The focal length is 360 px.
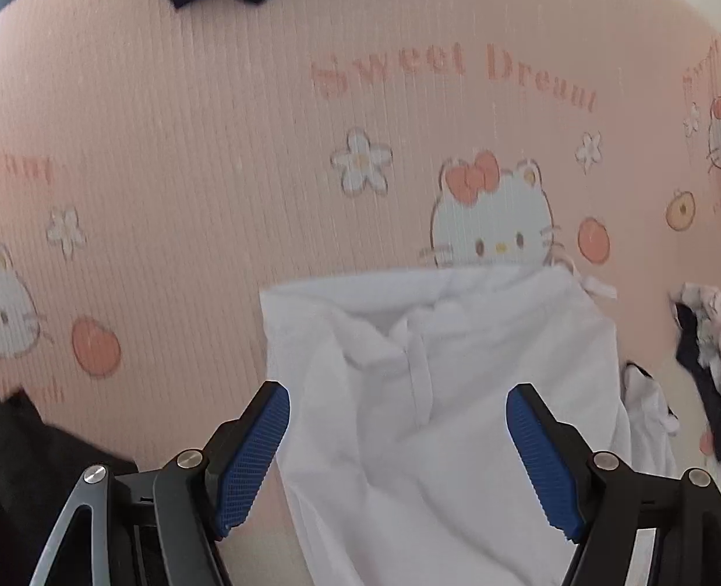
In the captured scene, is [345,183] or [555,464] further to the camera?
[345,183]

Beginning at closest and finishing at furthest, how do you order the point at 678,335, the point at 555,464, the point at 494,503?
the point at 555,464
the point at 494,503
the point at 678,335

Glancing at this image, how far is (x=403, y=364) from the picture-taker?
1.050 feet

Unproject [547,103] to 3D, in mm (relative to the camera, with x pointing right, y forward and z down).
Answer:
(205, 321, -214)

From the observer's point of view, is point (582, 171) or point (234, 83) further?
point (582, 171)

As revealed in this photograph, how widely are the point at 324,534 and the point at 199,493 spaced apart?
18.6cm

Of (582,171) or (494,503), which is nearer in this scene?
(494,503)

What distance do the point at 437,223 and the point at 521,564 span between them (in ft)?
1.026

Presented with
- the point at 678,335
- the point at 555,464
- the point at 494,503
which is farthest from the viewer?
the point at 678,335

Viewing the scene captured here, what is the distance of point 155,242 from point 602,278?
520mm

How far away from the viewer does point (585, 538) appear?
4.7 centimetres

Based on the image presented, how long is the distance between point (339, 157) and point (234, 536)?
1.096 ft

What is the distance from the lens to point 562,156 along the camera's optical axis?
362 mm

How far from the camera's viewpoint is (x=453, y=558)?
0.199 m

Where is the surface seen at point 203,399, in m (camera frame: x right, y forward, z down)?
(-0.149, 0.303, 0.100)

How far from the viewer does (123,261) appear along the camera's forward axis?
28.2cm

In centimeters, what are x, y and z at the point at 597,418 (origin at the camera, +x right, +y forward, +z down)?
(19.4, 23.7, 10.7)

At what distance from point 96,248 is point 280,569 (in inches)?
12.69

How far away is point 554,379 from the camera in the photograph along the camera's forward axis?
277 millimetres

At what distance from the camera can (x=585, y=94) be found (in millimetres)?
322

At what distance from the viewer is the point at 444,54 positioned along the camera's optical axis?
0.885 ft

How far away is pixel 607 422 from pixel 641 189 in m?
0.393

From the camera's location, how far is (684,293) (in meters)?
0.341
